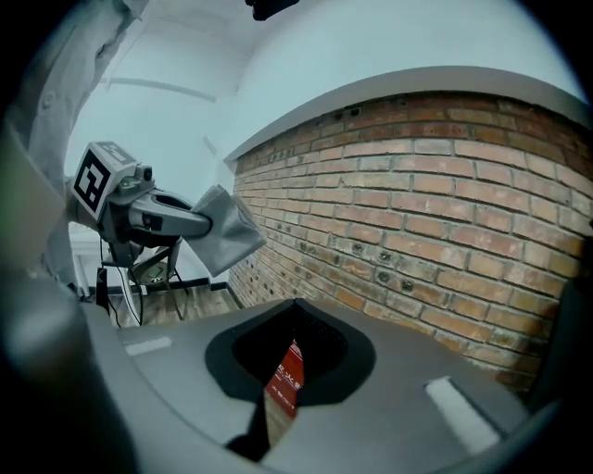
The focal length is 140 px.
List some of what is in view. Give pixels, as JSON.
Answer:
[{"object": "box", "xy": [286, 375]}]

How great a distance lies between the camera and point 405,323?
1.044 ft

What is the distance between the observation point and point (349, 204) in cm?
47.5

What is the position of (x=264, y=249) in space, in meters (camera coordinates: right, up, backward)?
(-0.206, -0.113, -0.881)

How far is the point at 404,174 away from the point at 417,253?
23.2 cm

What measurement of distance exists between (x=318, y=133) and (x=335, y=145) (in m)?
0.136

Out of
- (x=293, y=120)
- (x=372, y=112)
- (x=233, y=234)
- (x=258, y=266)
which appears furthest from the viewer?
(x=258, y=266)

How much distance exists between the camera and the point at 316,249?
1.908 ft

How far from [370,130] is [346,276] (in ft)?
1.754

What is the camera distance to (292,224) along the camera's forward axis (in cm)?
69.1

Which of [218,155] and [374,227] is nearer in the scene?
[374,227]

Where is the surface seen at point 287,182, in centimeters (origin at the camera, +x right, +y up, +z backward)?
(-4.7, 26.3, -72.0)

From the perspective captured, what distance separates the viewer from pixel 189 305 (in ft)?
3.580

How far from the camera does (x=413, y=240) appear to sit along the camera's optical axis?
327 mm

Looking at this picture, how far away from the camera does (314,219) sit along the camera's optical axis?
1.933 feet

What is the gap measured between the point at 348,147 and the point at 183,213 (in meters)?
0.552

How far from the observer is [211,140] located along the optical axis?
115.0cm
